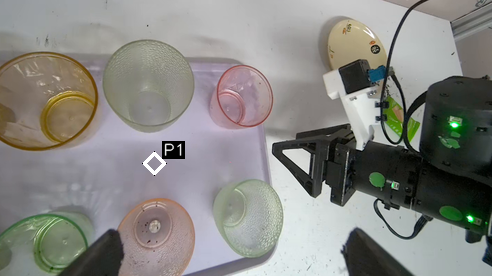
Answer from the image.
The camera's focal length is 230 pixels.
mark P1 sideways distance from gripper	100 millimeters left
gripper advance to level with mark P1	182 millimeters
